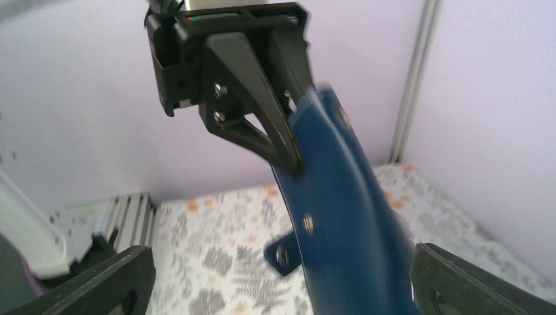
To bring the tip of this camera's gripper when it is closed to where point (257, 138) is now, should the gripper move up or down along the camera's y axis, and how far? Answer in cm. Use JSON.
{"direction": "up", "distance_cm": 4.6}

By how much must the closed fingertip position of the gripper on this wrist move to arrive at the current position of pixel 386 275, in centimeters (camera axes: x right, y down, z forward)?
(3.9, 1.0, 1.2)

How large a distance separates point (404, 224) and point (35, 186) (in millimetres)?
665

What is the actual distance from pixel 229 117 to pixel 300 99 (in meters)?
0.056

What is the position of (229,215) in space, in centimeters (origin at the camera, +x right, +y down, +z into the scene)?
(-11.8, 13.1, 66.5)

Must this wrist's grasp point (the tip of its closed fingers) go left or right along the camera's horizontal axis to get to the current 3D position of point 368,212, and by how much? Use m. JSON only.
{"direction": "right", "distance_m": 0.034}

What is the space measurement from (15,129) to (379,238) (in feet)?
2.469

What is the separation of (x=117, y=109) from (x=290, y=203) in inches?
23.36

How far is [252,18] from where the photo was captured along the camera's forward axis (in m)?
0.157

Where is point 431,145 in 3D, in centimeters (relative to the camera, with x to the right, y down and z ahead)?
(40.7, -3.9, 74.9)

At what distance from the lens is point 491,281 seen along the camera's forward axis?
6.6cm

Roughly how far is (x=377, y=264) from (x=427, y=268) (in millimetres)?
23

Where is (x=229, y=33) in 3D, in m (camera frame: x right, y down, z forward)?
(-0.026, -0.066, 0.146)

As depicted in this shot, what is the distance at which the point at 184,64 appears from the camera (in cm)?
15.6

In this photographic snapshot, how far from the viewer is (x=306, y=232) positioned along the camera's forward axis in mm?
139

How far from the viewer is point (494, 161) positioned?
58.3 centimetres

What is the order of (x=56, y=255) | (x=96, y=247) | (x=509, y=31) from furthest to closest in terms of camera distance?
(x=509, y=31), (x=96, y=247), (x=56, y=255)

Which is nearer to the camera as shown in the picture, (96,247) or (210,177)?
(96,247)

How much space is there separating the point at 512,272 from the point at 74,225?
749mm

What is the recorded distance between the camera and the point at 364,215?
11.3 cm

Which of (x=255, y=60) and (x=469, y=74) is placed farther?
(x=469, y=74)

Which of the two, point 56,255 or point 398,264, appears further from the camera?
point 56,255

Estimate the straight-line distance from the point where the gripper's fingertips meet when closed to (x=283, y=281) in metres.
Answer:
0.464

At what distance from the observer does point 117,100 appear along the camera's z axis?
596 mm

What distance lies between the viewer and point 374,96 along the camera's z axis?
0.755 m

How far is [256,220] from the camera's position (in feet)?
2.143

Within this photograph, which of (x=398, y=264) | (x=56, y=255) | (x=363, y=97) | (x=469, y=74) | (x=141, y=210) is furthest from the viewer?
(x=363, y=97)
